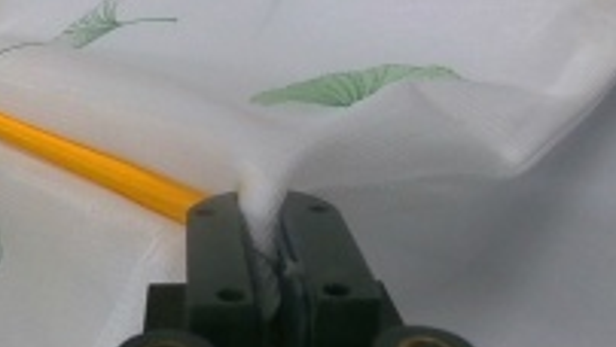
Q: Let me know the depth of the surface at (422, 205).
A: 17.6 cm
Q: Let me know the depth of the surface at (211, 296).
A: 7.8 cm
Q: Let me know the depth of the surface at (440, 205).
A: 17.5 cm
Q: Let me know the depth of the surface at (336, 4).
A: 23.9 cm
